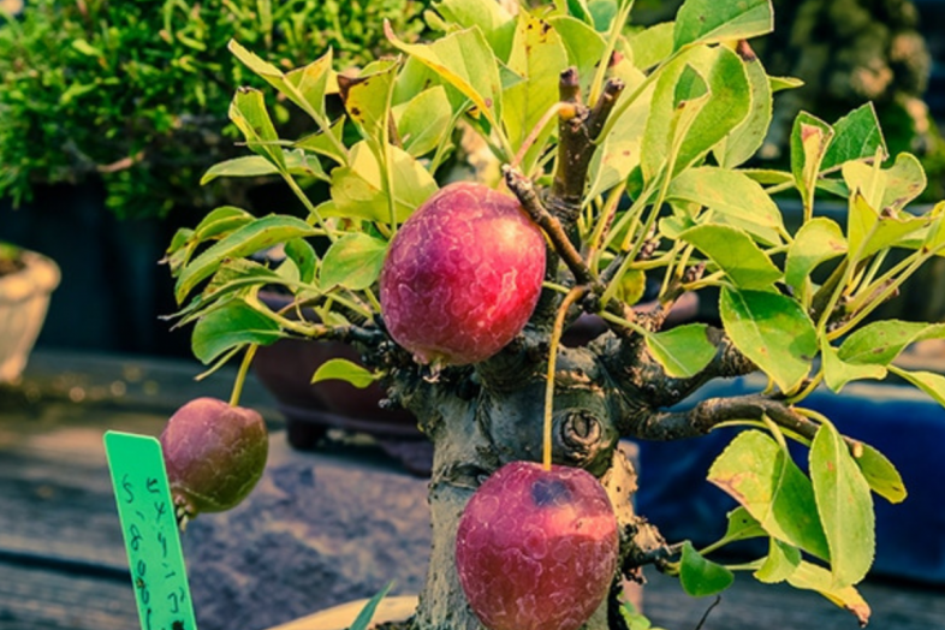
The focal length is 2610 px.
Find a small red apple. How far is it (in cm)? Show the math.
Position in the image: (462, 275)
Edge pixels: (417, 360), (505, 194)
Span in pixels = √((505 - 417)² + (360 - 194)²) = 188 px
Actual span ≈ 4.8 cm
Distance from the camera = focal length × actual span / span in pixels = 2610 × 4.8 / 188 = 66.6 cm
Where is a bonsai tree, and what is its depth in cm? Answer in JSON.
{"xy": [557, 255], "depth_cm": 74.2}
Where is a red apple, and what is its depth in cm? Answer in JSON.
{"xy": [536, 551], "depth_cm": 68.3}
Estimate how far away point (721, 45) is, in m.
0.717
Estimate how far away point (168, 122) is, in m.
1.048
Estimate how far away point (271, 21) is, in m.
1.027
